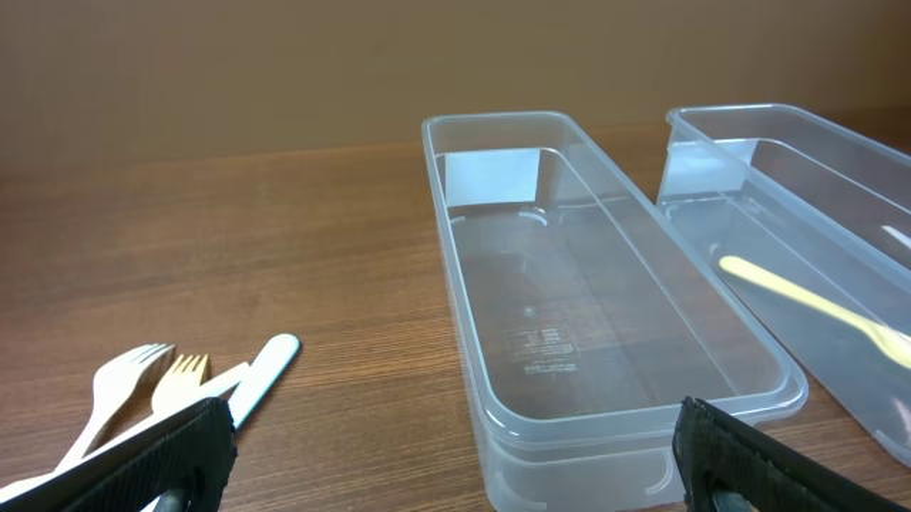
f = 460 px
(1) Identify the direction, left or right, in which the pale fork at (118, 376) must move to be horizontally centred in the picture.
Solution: Right
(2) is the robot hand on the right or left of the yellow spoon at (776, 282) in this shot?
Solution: Left
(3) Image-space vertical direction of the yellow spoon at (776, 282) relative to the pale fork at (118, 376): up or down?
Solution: Up
